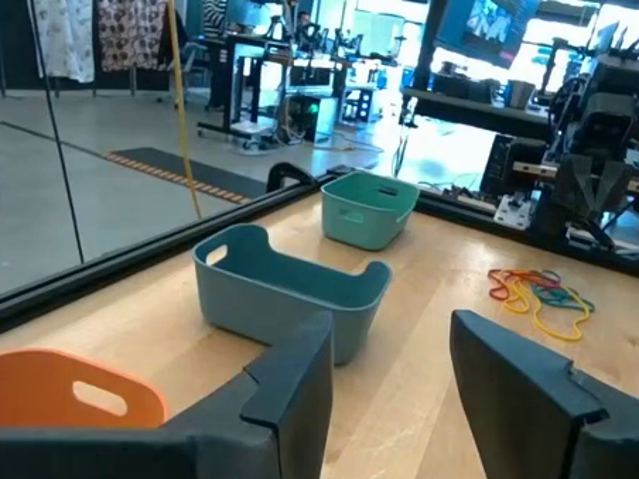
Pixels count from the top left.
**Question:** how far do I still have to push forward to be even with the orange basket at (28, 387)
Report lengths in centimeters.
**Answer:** 9.8

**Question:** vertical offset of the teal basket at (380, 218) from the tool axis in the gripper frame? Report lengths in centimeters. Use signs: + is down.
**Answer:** 8.6

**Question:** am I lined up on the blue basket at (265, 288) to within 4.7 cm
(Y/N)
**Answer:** N

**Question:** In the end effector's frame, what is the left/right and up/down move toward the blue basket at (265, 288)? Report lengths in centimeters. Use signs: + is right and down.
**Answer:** (-7.1, 7.7)

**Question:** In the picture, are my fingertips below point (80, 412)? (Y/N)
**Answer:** N

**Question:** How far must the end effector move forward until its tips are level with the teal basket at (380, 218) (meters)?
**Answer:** 0.438

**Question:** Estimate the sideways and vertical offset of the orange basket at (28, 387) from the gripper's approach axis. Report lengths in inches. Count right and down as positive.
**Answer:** (-6.8, 3.3)

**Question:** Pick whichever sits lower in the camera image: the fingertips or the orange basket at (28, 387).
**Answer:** the orange basket at (28, 387)

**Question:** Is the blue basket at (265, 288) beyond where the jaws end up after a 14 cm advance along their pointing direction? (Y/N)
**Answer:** Y

